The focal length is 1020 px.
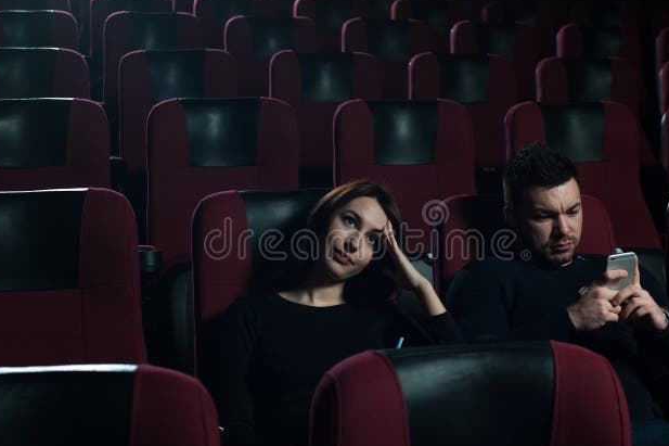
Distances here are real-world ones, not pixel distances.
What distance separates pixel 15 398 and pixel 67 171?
1823mm

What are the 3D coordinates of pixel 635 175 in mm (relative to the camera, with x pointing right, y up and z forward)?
(962, 152, 3239)

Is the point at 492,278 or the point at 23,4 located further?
the point at 23,4

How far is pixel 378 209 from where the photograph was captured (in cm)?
204

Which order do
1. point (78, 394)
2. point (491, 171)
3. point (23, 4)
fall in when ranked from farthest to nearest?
point (23, 4)
point (491, 171)
point (78, 394)

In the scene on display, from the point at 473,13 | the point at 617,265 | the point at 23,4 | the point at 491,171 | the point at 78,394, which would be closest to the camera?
the point at 78,394

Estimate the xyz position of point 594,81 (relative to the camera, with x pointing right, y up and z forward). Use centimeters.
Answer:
(113, 61, 442)

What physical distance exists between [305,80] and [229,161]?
110cm

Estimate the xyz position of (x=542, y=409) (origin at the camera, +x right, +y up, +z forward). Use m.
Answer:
(0.25, -0.22, 1.20)

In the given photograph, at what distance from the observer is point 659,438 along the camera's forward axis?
175 cm

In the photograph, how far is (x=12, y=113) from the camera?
279 centimetres

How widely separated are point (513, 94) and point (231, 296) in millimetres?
2431

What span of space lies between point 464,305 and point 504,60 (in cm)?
238

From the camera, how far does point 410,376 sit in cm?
116

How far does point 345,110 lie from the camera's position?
2.97 metres

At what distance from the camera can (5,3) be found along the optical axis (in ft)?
18.8

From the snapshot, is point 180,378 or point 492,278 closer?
point 180,378

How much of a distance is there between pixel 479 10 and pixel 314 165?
3657 millimetres

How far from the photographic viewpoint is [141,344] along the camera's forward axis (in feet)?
6.61

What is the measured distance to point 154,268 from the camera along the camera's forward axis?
2.26 metres

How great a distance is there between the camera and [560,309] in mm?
2032

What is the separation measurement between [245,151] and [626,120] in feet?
4.03

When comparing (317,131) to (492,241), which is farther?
(317,131)
